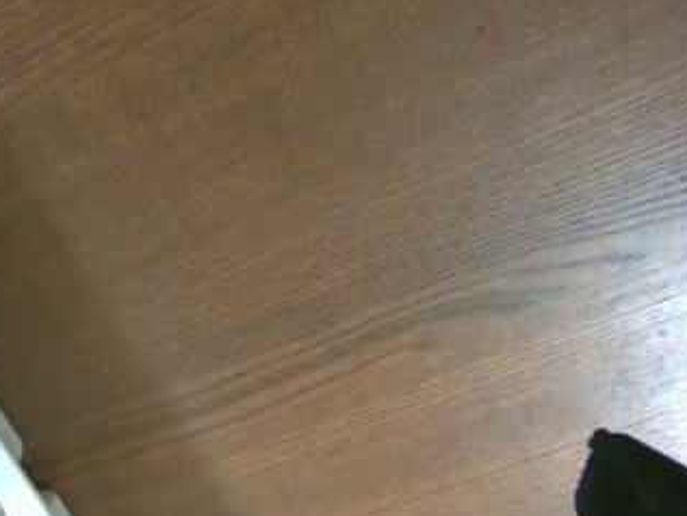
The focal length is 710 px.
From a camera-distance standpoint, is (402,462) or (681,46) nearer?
(681,46)

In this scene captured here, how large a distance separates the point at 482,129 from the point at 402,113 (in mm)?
32

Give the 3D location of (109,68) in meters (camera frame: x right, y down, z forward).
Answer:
(-0.097, -0.079, 0.277)

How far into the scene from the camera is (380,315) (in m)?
0.316

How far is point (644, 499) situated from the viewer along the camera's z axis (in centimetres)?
8.8

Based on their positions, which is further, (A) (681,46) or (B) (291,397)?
(B) (291,397)

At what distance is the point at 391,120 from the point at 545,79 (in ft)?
0.198

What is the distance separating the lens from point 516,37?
0.908 ft

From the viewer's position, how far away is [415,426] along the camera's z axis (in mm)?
334

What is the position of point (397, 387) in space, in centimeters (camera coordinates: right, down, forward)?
(2.3, 5.7, 32.7)

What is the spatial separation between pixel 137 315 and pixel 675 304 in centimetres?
23.0

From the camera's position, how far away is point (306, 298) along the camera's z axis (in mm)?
313

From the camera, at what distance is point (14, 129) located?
0.936 ft

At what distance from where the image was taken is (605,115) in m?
0.288

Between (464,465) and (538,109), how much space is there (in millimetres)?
164

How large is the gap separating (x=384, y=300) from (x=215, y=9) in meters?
0.142

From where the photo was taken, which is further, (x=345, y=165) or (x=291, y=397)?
(x=291, y=397)

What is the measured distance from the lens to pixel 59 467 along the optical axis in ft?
1.126

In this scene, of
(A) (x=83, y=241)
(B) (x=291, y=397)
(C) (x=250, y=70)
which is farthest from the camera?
(B) (x=291, y=397)

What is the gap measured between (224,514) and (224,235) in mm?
145

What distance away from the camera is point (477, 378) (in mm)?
326

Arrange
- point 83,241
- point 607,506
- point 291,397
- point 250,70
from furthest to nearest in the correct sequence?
point 291,397 > point 83,241 > point 250,70 > point 607,506

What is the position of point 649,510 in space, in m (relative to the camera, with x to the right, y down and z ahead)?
(0.034, 0.028, 0.088)
